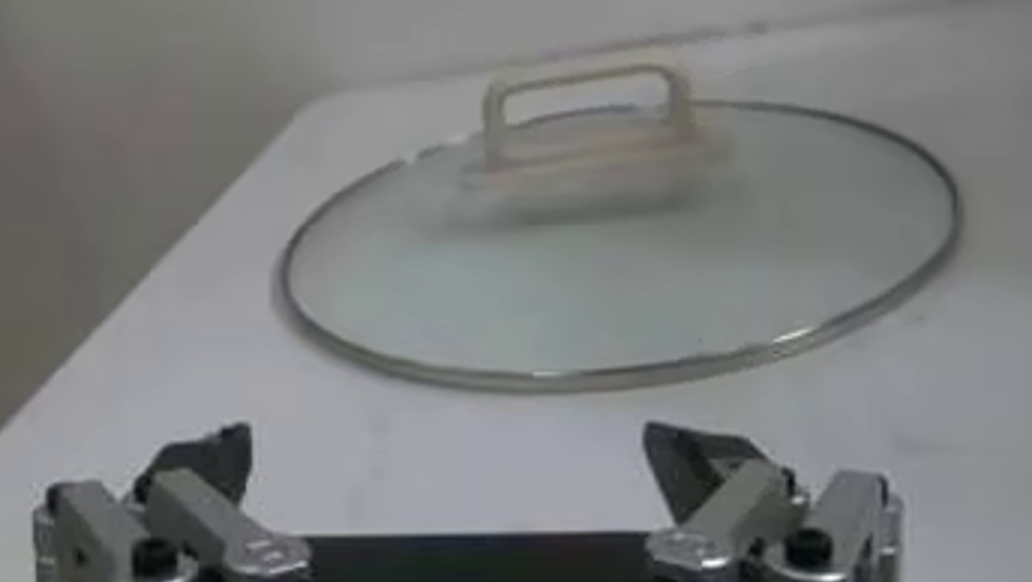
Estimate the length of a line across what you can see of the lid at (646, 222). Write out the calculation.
True size ≈ 28.2 cm
Edges: (284, 265), (954, 187)
Size in the image = √((954 − 284)² + (265 − 187)²) = 675 px
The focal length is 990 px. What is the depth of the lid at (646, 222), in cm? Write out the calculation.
Depth = focal length × true size ÷ size in the image = 990 × 28.2 ÷ 675 = 41.4 cm
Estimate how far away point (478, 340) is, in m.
0.357
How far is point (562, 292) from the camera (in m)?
0.379
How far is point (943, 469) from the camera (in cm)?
25.0
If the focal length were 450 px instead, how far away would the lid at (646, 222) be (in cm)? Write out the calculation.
Depth = focal length × true size ÷ size in the image = 450 × 28.2 ÷ 675 = 18.8 cm
